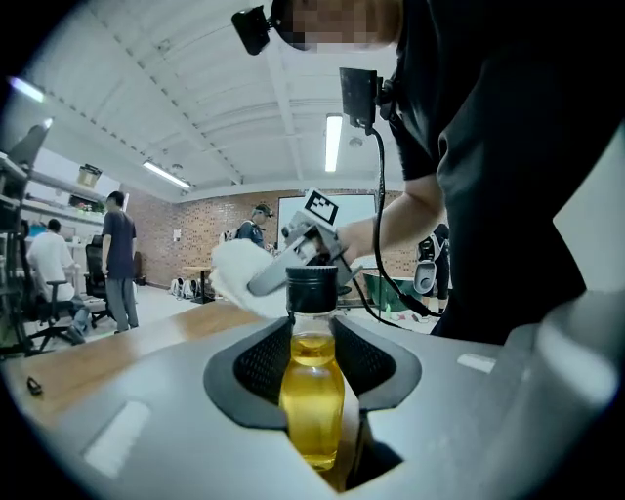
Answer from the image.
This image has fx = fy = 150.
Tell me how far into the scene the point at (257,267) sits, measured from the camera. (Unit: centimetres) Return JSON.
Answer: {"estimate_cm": 19}
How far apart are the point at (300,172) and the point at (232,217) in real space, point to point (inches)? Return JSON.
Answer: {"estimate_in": 72}
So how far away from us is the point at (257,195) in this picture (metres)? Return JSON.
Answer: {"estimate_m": 3.21}
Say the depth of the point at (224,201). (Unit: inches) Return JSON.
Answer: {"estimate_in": 127}
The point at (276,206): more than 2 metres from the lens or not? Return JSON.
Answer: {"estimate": true}
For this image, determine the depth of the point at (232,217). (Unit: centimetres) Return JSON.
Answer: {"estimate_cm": 314}
